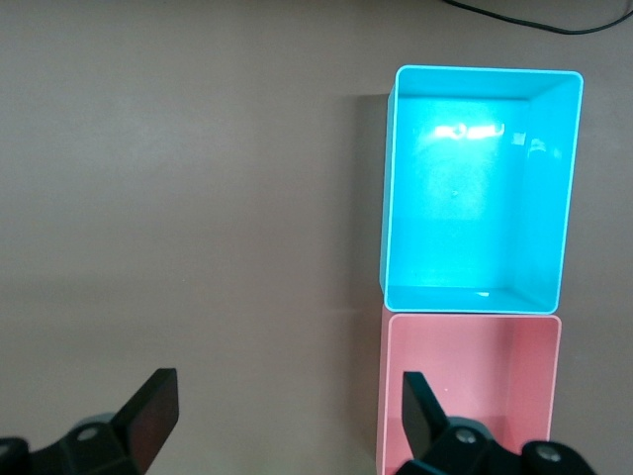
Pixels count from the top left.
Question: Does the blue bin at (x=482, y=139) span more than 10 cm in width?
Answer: yep

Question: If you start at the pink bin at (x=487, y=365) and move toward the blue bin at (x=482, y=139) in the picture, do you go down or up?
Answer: up

